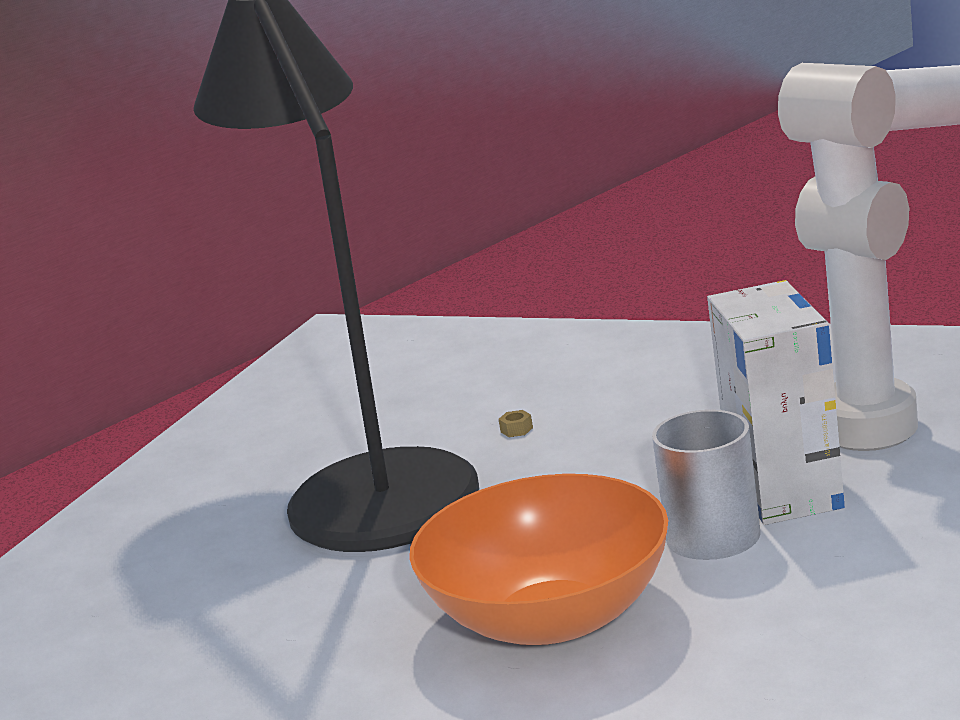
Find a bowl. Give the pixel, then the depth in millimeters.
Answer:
(541,556), 1245 millimeters

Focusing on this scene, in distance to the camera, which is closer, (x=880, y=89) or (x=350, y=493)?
(x=880, y=89)

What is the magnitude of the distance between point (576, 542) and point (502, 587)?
0.217ft

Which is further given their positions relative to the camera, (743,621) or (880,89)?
(880,89)

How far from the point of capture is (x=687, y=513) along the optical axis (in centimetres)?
121.8

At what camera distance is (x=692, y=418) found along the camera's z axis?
1.258 metres

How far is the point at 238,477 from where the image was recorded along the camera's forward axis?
149.3 cm

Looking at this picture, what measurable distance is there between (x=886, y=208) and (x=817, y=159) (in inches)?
2.58

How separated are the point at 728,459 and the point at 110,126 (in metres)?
2.899

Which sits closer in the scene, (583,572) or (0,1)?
(583,572)

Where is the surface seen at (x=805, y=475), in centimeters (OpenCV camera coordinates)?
(24.5, 8.7, 125.1)

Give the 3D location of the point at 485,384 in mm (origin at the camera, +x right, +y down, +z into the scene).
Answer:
(5, 24, 1599)

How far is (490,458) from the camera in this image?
144.6 centimetres

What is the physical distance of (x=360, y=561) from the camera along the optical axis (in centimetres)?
131.2

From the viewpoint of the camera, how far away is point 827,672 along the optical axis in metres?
1.073

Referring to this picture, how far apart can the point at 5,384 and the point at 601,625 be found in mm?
2874

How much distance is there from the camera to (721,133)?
541.6 cm

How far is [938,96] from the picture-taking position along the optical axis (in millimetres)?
1284

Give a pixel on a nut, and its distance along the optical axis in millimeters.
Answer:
(515, 423), 1474 millimeters
